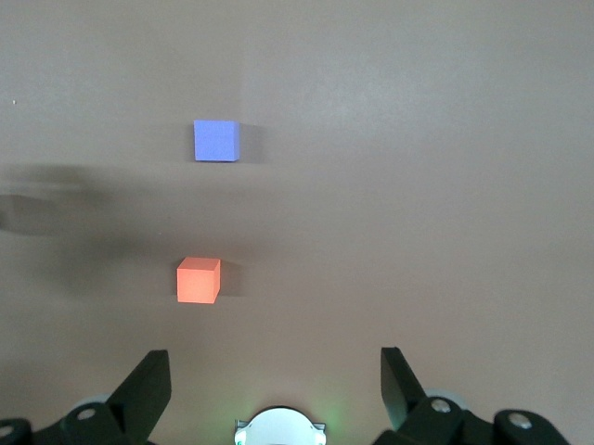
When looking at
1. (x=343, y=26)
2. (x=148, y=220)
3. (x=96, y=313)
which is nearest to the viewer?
(x=343, y=26)

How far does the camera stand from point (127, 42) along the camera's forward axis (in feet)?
1.849

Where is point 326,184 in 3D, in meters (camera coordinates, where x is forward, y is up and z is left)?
(0.626, 0.068, -0.047)

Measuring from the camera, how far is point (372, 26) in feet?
1.851

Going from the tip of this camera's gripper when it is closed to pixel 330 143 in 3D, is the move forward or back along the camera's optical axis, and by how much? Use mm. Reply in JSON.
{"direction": "forward", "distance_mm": 445}

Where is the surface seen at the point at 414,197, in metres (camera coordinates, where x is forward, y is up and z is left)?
(0.634, 0.048, -0.203)

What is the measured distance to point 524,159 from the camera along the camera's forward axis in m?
0.620

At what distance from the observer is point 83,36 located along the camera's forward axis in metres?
0.560

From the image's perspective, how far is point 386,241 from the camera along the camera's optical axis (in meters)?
0.654

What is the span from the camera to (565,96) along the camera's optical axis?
0.595 m

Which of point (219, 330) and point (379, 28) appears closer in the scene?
point (379, 28)

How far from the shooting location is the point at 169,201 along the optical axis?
0.629 meters

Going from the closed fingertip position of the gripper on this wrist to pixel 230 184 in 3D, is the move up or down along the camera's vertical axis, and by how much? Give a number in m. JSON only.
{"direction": "up", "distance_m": 0.127}

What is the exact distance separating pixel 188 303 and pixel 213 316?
2.04 inches

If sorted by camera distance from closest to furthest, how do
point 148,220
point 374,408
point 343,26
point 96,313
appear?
point 343,26 → point 148,220 → point 96,313 → point 374,408

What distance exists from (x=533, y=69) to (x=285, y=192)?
456 mm

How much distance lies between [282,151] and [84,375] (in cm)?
59.4

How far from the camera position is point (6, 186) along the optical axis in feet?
2.022

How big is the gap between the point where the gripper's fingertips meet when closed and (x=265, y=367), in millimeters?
600

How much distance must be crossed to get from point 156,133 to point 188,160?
0.068 m

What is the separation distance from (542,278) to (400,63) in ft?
1.578

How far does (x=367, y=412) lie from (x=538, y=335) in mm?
378

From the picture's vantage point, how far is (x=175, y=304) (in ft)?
2.225

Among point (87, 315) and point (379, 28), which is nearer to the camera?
point (379, 28)

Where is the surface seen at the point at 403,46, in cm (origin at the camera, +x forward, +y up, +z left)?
(57.2, 28.5, -16.7)

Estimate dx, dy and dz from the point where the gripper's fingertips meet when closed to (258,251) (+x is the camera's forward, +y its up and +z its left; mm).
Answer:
(491, 9, 64)
